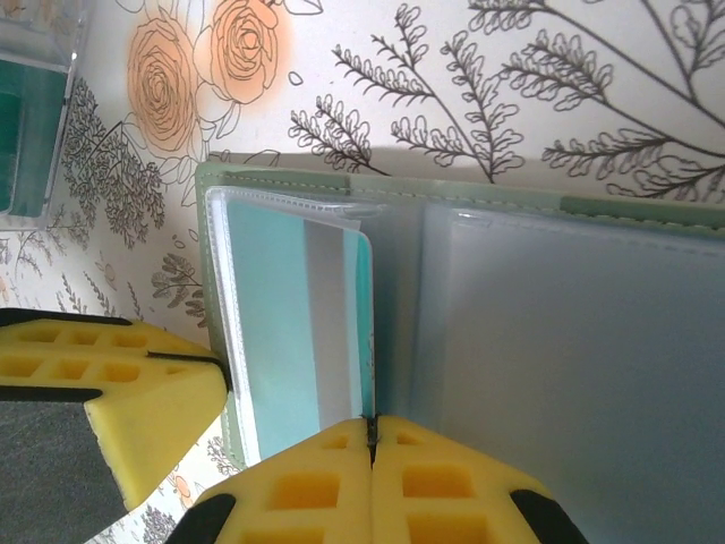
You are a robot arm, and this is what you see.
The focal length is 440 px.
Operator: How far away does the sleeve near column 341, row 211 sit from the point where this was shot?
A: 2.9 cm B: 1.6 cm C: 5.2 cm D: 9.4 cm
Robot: D: 9.4 cm
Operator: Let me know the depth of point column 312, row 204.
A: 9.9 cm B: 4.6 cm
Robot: A: 9.9 cm
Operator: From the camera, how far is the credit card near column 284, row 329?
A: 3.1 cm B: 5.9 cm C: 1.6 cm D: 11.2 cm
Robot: D: 11.2 cm
